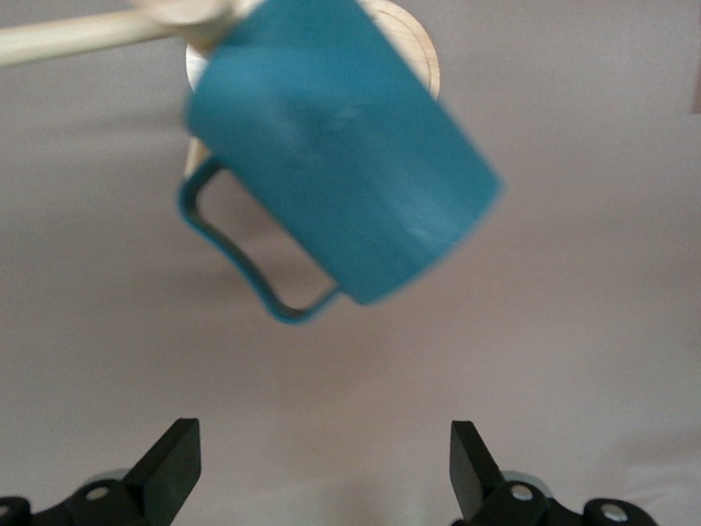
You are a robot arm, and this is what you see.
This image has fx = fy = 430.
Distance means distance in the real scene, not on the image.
How distant is point [372, 136] from point [99, 61]?
Around 29.5cm, point to point.
Check: the cup near [338, 152] nearer than 30cm to camera? True or false?
True
What depth would a depth sensor at the camera report for the rack near [66, 38]?
12.0cm.
So how far away from us is point [372, 136] in this picture?
13.0cm, roughly.
I want to know how far the cup near [338, 152] is from the rack near [66, 38].
Estimated: 8.4cm.
Find the depth of point [87, 408].
I'd say 41.2cm.
Tell which is farther away: point [227, 157] or point [99, 61].
Point [99, 61] is further away.
Identify whichever of point [653, 213] and point [95, 31] lies farther from the camera.
Point [653, 213] lies farther out.
